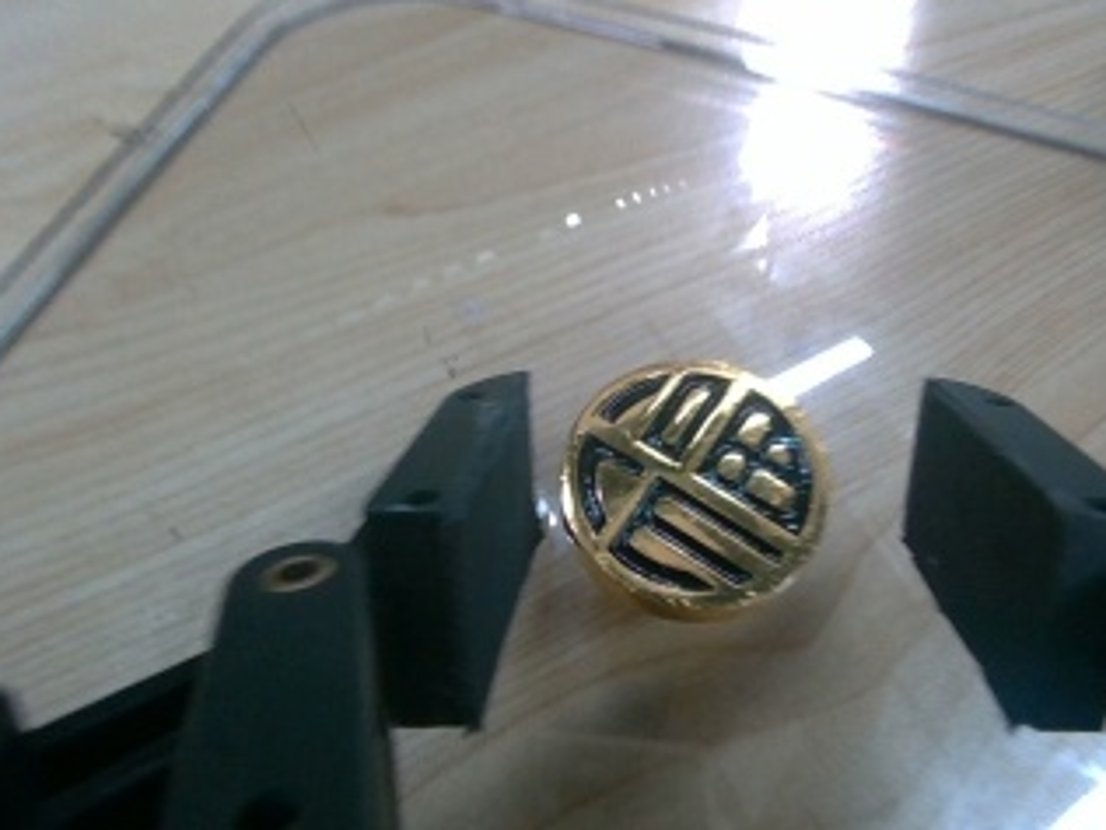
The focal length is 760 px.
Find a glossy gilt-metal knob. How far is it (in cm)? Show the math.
Position in the image: (694, 471)
Edges: (636, 372), (752, 604)
Size in the image = √((752 - 636)² + (604 - 372)²) = 259 px
Physical size ≈ 3.2 cm
Depth = focal length × physical size / size in the image = 760 × 3.2 / 259 = 9.4 cm
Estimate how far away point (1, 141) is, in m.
0.154
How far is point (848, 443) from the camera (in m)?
0.133
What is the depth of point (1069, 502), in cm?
7.1
